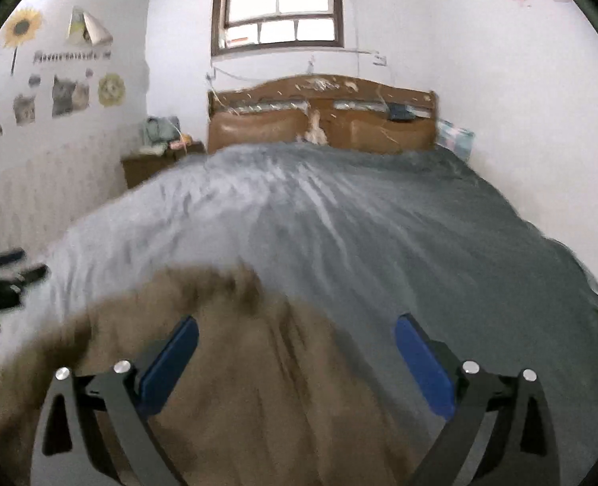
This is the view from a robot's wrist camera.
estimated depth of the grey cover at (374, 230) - 2ft
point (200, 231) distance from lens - 2ft
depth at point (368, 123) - 5ft
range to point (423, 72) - 5ft
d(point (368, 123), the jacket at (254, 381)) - 6ft
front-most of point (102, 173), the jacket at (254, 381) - the jacket at (254, 381)
